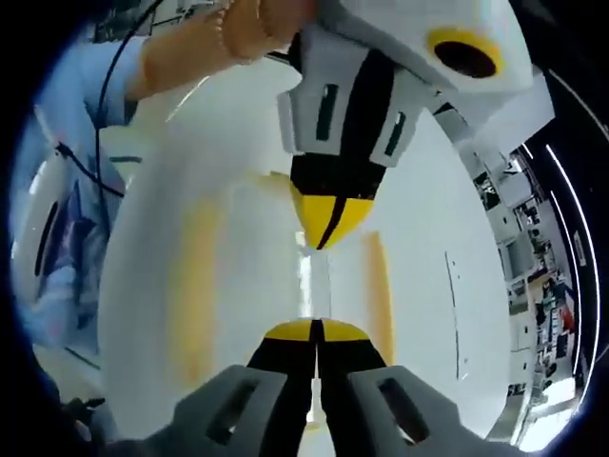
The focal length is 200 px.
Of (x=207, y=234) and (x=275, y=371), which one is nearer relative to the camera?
(x=275, y=371)

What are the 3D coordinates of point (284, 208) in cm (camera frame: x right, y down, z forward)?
(-3.9, -2.8, 24.6)

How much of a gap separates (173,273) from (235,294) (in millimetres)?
68

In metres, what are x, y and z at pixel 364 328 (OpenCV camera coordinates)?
(0.061, 0.120, 0.224)

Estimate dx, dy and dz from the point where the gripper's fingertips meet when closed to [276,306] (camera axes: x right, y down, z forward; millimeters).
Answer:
(-52, 21, 66)

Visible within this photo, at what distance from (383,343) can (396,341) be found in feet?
0.081

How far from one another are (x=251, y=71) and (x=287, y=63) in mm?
175

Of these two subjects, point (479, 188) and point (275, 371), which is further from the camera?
point (479, 188)

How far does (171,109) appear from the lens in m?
0.227

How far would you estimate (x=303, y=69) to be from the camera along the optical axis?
0.062 metres

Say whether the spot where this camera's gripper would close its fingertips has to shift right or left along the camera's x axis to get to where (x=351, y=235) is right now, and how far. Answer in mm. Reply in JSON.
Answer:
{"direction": "right", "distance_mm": 38}

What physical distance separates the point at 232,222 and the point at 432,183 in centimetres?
51.7

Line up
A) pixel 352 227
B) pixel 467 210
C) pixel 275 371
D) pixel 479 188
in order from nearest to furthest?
1. pixel 275 371
2. pixel 352 227
3. pixel 467 210
4. pixel 479 188

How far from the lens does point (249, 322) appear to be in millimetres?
175

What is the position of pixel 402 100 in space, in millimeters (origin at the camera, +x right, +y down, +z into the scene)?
(44, -67, 79)

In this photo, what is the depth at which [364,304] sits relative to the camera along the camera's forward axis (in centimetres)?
23.9

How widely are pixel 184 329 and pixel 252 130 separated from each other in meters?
0.287

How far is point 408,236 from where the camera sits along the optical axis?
0.332 m

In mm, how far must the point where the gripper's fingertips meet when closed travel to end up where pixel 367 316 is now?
129

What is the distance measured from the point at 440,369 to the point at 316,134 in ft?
1.315

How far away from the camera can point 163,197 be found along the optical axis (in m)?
0.180

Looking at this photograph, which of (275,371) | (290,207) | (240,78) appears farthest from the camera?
(240,78)

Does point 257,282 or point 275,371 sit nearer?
point 275,371

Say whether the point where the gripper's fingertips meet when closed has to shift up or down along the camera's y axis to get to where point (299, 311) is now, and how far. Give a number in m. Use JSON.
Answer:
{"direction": "down", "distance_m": 0.029}

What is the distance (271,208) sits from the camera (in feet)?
0.781

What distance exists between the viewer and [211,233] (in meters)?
0.194

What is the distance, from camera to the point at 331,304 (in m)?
0.220
